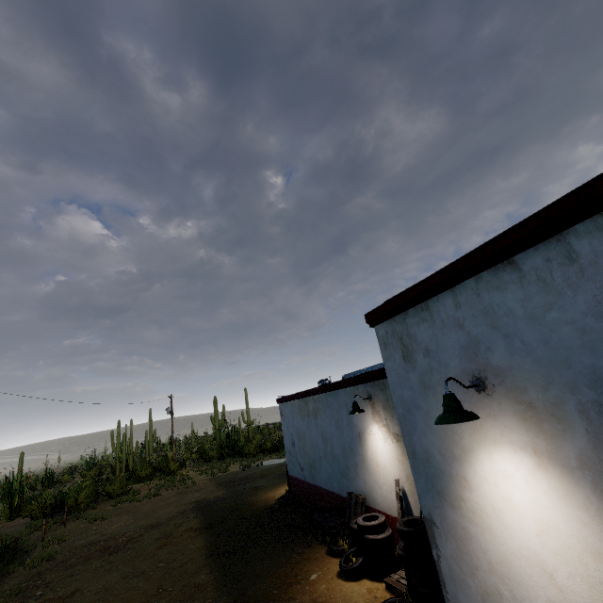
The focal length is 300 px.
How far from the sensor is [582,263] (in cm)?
261

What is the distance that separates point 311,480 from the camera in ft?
38.5

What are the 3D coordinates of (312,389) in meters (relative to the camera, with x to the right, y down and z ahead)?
(0.40, 3.28, 11.23)

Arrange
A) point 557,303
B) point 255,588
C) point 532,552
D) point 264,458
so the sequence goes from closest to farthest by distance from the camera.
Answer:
1. point 557,303
2. point 532,552
3. point 255,588
4. point 264,458

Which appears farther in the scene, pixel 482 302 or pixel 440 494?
pixel 440 494

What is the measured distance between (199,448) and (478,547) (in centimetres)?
5167

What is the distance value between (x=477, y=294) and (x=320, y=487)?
10274mm

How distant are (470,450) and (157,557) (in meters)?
11.1

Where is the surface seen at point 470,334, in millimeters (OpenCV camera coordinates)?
(2017, 388, 3596)

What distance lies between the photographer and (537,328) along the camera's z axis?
2.94m

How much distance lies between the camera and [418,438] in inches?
173

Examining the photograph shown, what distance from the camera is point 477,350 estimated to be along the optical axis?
3.53 metres

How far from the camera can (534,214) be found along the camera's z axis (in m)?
2.86

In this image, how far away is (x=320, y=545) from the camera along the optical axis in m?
8.36

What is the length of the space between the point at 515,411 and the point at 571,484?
69 centimetres

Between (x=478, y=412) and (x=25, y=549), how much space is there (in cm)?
2075

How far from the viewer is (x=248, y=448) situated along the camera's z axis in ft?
109

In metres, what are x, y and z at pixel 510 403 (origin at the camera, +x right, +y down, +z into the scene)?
(2.21, 1.08, 3.20)

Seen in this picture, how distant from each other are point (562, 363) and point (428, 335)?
61.3 inches

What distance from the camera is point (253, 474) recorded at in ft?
74.1

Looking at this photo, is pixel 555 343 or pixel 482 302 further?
pixel 482 302

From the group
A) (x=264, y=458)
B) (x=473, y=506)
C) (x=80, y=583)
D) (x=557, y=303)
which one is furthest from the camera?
(x=264, y=458)

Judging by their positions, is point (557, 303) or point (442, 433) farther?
point (442, 433)
